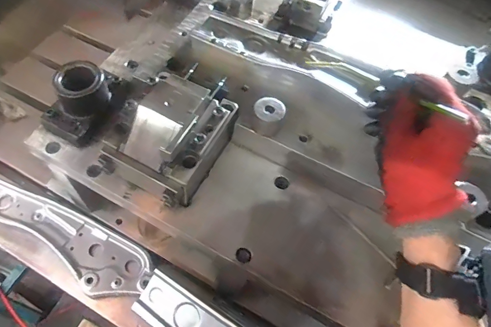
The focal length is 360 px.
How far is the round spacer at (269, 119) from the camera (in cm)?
48.5
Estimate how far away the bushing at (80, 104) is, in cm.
52.8
